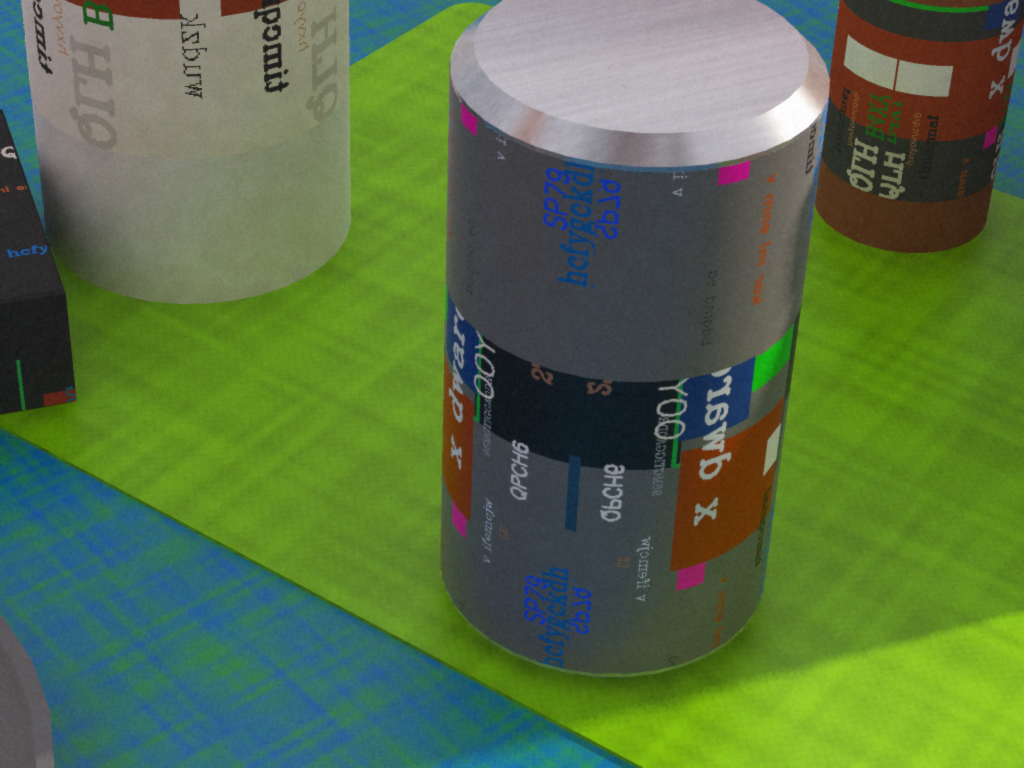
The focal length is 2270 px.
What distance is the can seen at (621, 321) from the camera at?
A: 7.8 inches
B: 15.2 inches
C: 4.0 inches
B
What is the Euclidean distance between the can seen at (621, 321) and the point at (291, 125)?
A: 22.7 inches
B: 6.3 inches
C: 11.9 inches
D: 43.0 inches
B
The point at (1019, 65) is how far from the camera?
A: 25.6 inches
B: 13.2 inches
A
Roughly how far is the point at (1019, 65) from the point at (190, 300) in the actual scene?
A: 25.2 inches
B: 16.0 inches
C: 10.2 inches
C
